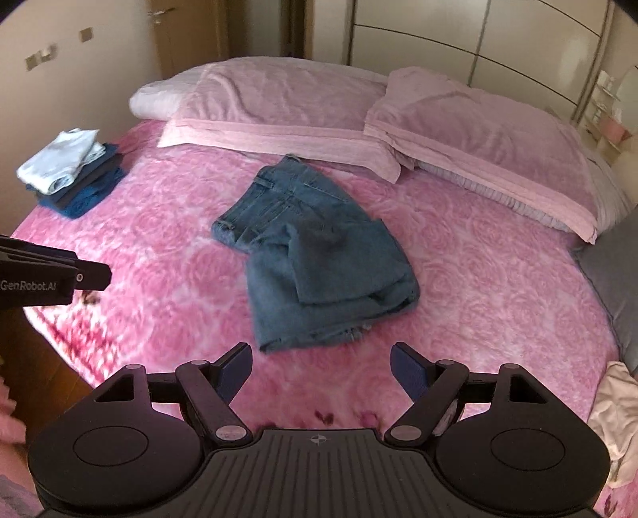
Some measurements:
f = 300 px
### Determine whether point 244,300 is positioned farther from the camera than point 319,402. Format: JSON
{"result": true}

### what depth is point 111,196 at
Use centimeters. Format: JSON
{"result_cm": 71.0}

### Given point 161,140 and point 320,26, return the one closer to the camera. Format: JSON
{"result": "point 161,140"}

